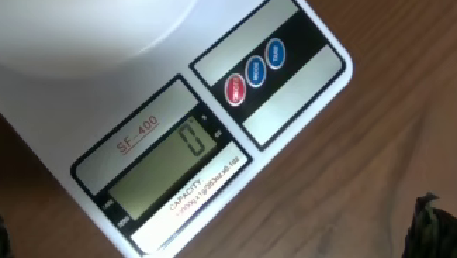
Input: From the tips of the fingers, how far forward along the approach axis is the red button?
Output: Around 12.9 centimeters forward.
Input: To center the gripper on the red button, go left or right?
Output: Right, as far as I can tell.
Input: Relative to the gripper, is the scale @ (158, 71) on the left? (yes/no)
Output: Yes
Input: what's the forward distance to the scale from the fingertips along the tool axis
Output: 12.5 centimeters from the fingertips.
